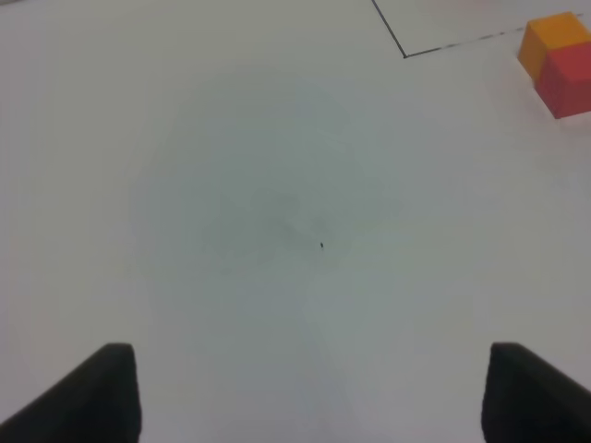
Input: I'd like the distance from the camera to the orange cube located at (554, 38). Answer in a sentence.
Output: The orange cube located at (554, 38) has a depth from the camera of 47.6 centimetres.
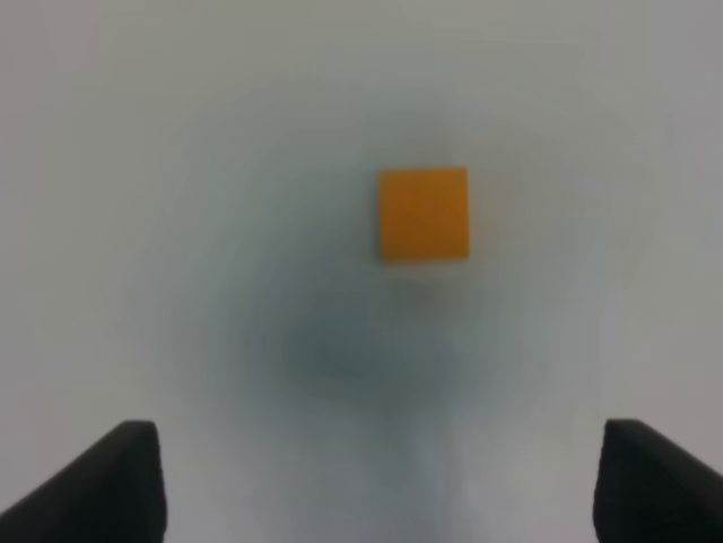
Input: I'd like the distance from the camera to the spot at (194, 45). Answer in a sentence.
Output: The spot at (194, 45) has a depth from the camera of 37.9 centimetres.
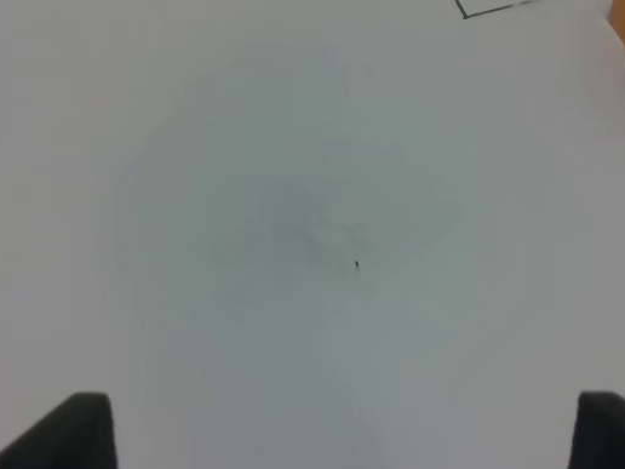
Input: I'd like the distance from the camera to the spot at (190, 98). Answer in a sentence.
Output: The spot at (190, 98) has a depth from the camera of 50.3 centimetres.
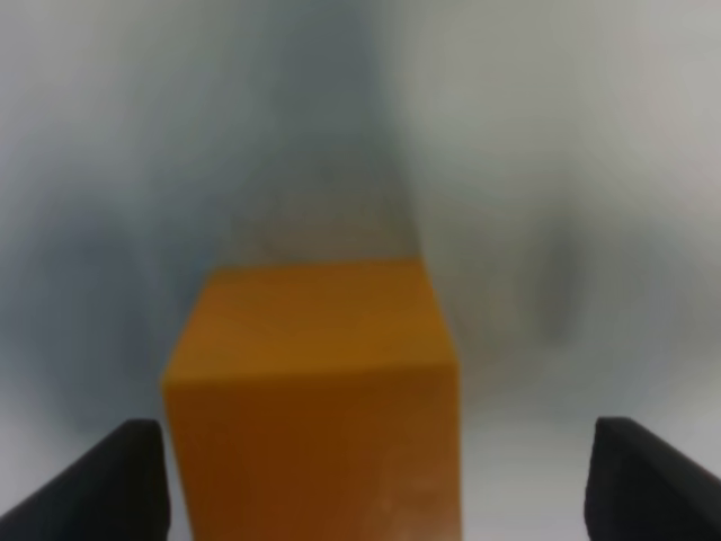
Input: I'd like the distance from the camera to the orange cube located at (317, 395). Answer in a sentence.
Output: The orange cube located at (317, 395) has a depth from the camera of 10.1 centimetres.
